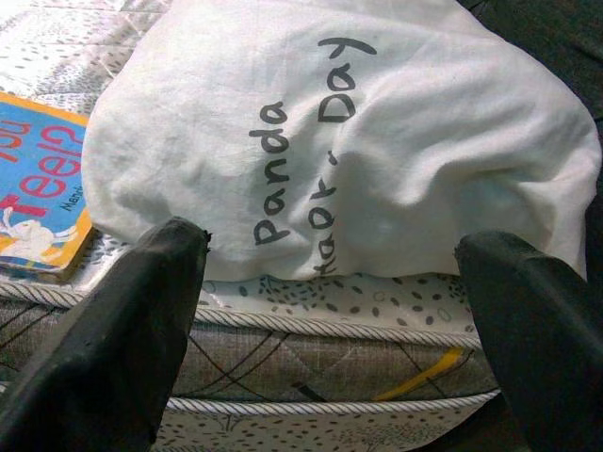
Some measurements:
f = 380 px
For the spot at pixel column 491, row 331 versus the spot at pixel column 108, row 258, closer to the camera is the spot at pixel column 491, row 331.
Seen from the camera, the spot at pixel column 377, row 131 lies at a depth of 200 mm.
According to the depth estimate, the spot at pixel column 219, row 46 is 225 mm from the camera.
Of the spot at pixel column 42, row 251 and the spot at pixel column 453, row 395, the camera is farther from the spot at pixel column 453, row 395.
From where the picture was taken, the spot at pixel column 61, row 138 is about 309 mm away.
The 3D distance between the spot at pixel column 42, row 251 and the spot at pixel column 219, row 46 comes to 163 mm.
